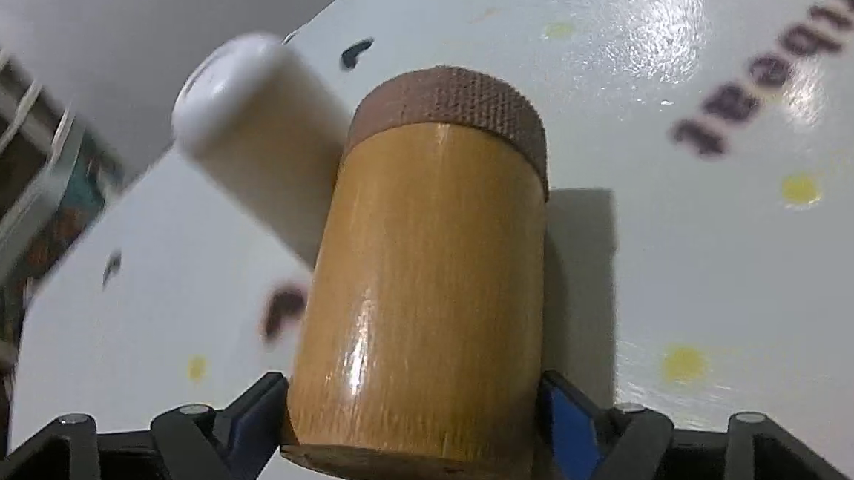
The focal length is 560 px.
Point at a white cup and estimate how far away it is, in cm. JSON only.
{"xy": [259, 129], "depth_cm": 19.4}
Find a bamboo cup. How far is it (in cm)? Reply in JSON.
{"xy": [422, 292], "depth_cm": 12.6}
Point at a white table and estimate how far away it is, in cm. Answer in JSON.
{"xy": [711, 84], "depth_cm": 20.1}
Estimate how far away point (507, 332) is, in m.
0.13
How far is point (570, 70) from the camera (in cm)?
25.0
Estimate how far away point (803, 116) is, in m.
0.17
